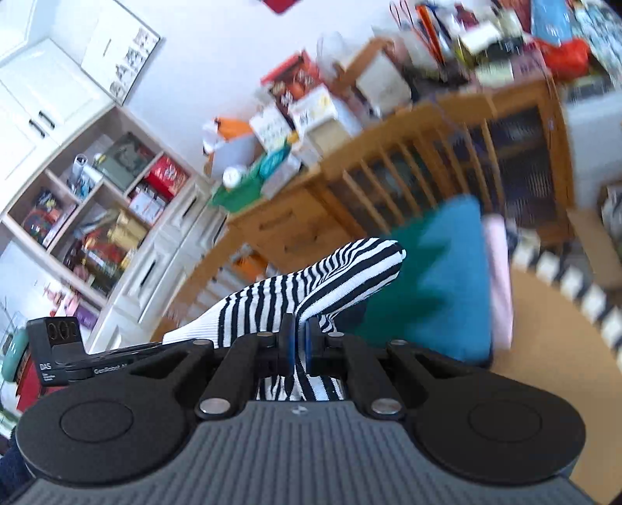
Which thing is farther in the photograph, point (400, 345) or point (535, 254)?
point (535, 254)

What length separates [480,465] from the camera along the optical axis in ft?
0.117

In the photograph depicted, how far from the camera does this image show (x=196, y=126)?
125.4 centimetres

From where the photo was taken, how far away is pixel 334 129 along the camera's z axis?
28.15 inches

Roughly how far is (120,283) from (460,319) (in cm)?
136.1

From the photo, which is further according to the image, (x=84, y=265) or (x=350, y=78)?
(x=84, y=265)

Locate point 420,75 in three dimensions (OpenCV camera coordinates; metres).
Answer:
(0.290, -0.476, 0.597)

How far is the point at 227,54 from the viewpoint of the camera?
905 mm

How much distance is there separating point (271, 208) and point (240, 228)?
165mm

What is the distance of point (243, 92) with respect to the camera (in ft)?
3.380

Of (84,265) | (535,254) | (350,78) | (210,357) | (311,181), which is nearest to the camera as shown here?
(210,357)

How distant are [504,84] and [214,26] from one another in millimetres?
1025

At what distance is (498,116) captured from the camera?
49.8 cm

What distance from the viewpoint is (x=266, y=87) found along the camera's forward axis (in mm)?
817

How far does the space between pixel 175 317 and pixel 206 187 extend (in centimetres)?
101.2

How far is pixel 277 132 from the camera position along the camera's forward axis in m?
0.928

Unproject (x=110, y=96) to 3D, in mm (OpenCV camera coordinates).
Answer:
(-1155, -967, 1212)

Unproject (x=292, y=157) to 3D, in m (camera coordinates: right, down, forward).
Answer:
(-0.046, -0.311, 0.837)

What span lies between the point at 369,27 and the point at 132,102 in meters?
1.305

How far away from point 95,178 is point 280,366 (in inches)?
65.45

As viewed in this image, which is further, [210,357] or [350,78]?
[350,78]

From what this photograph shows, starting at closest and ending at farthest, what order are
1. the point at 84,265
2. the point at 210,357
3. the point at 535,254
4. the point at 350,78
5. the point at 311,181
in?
the point at 210,357 < the point at 535,254 < the point at 350,78 < the point at 311,181 < the point at 84,265

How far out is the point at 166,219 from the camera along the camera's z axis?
1.407 m
